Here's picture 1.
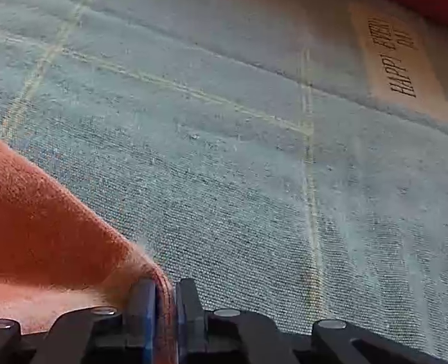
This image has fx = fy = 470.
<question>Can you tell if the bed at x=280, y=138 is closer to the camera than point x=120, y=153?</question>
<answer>No.</answer>
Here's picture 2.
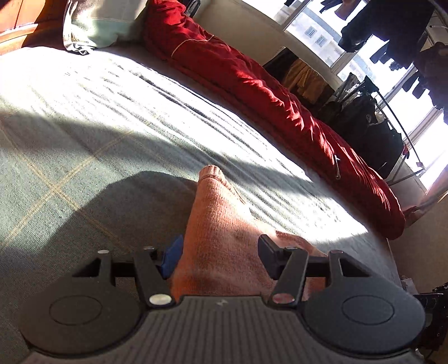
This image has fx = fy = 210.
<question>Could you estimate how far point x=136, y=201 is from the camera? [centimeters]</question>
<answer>Its depth is about 20.6 cm.</answer>
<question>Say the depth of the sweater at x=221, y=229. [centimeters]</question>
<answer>18.1 cm, roughly.</answer>
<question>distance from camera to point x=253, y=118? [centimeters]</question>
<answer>About 63.6 cm from the camera.</answer>
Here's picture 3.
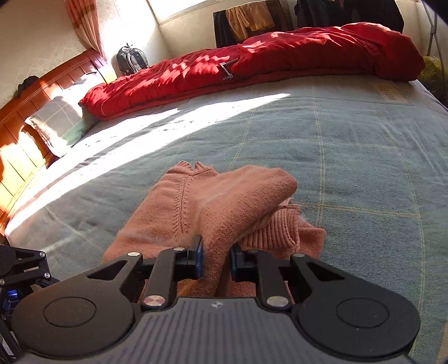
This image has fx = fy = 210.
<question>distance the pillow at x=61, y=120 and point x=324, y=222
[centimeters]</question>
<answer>The distance is about 140.8 cm.</answer>
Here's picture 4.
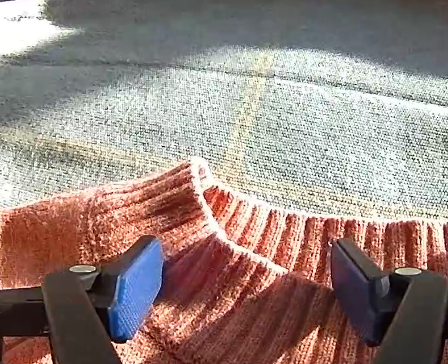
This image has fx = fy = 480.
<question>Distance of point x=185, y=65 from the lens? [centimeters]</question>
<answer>I'd estimate 24.1 cm.</answer>
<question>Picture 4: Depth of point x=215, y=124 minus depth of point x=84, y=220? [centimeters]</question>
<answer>Point x=215, y=124 is 3.3 cm farther back.</answer>
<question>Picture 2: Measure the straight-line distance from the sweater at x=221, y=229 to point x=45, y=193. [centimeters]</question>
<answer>~17.0 cm</answer>
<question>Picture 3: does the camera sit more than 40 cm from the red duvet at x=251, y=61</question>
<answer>Yes.</answer>
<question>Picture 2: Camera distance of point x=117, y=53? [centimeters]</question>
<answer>Looks like 40.2 cm.</answer>
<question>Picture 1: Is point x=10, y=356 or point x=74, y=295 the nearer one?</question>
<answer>Point x=10, y=356 is the nearer one.</answer>
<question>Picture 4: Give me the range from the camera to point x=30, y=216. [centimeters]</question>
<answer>The camera is 19.1 cm from point x=30, y=216.</answer>
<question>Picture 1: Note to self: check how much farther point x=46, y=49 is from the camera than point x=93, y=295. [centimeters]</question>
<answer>That's about 10.8 cm.</answer>
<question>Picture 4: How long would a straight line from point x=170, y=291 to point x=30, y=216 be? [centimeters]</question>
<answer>Best guess: 7.3 cm.</answer>
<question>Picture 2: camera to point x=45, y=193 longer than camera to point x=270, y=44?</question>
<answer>No.</answer>
